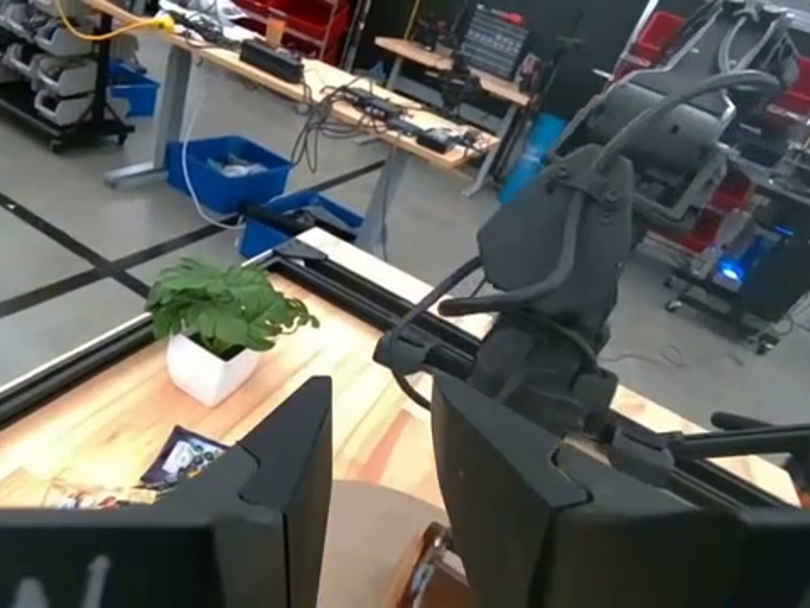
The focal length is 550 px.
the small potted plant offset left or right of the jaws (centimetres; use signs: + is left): +10.7
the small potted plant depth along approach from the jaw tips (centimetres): 33.0
